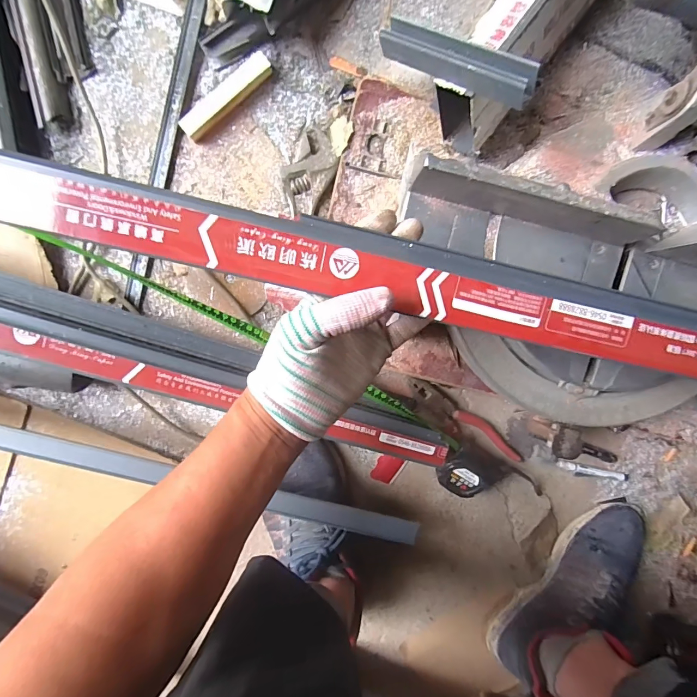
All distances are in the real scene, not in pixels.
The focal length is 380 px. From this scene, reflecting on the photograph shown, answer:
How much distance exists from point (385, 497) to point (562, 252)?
376mm

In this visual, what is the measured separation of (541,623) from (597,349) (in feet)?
1.338

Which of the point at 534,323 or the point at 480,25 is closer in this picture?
the point at 534,323

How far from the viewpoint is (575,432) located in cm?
41.3

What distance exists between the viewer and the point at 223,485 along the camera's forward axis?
9.96 inches

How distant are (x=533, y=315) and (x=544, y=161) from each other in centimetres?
18.6

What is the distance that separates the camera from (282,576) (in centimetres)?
33.6

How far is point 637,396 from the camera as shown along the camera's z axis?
1.395ft

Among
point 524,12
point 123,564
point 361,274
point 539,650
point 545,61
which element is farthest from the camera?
point 539,650

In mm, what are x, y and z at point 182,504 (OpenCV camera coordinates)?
(-106, 100, 241)

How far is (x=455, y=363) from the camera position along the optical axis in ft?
1.565

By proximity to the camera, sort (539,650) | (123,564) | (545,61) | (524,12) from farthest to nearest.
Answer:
(539,650) → (545,61) → (524,12) → (123,564)

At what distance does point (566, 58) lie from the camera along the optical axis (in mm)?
437

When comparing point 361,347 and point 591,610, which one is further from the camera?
point 591,610

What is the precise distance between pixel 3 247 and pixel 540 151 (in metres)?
0.604

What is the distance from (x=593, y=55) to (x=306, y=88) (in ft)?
1.067

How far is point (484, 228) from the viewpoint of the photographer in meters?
0.391

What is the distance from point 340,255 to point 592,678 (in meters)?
0.550

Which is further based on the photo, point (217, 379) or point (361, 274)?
point (217, 379)

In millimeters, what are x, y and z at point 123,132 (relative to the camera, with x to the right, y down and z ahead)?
(-270, -259, 471)

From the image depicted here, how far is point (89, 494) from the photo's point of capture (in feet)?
1.701

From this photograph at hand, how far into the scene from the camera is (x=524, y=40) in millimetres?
366

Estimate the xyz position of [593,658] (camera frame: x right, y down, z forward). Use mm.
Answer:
(291, 369, 435)
